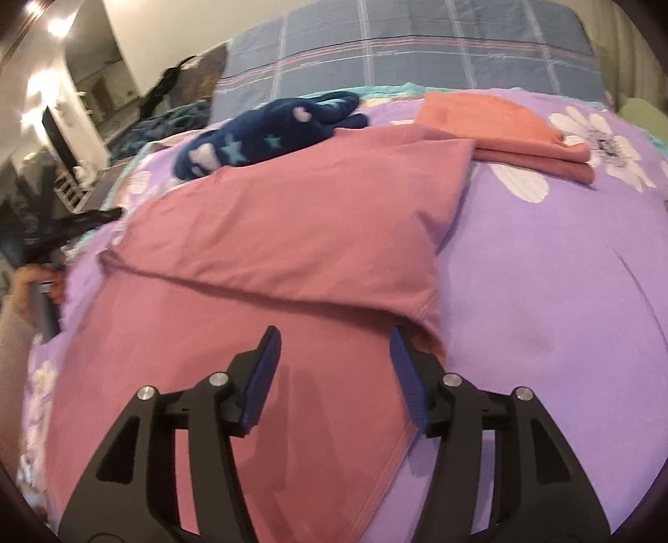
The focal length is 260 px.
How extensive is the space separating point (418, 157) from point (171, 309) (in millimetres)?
239

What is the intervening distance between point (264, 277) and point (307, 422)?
98mm

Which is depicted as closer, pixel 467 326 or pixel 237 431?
pixel 237 431

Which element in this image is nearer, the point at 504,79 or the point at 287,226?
the point at 287,226

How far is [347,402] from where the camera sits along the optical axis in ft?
0.343

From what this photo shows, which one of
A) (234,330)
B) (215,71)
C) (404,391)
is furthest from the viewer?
(215,71)

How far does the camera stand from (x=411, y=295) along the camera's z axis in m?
0.123

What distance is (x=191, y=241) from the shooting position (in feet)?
0.753

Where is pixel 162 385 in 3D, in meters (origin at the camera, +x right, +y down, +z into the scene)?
(-0.120, 0.084, 0.134)

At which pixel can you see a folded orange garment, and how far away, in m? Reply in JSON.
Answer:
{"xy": [514, 130], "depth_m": 0.185}

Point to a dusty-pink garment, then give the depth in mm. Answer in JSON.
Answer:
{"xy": [292, 234], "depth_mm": 185}

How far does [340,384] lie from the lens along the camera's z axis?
11.1cm

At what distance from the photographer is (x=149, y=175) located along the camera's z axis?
1.810ft

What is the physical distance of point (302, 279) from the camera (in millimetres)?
156

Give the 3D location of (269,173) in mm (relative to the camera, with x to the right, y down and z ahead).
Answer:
(-71, -100, 264)

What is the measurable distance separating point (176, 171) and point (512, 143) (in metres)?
0.586

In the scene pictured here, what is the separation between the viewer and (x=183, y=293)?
186 mm

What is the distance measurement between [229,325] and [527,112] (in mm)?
447

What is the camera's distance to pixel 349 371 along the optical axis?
0.372 ft

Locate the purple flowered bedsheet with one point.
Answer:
(564, 293)
